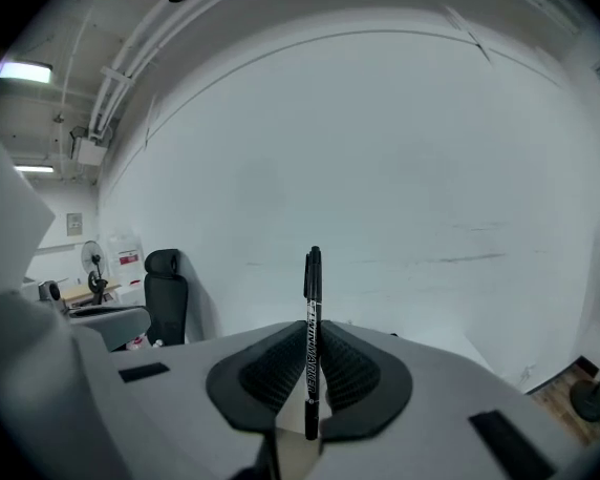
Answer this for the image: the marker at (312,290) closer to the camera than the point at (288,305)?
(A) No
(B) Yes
B
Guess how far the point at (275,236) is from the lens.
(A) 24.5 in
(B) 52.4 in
A
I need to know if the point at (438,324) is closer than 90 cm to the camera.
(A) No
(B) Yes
B
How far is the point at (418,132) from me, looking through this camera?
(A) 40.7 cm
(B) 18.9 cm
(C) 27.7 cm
A
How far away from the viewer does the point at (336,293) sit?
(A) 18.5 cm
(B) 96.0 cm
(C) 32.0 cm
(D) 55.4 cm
D
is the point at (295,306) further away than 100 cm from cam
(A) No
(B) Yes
A
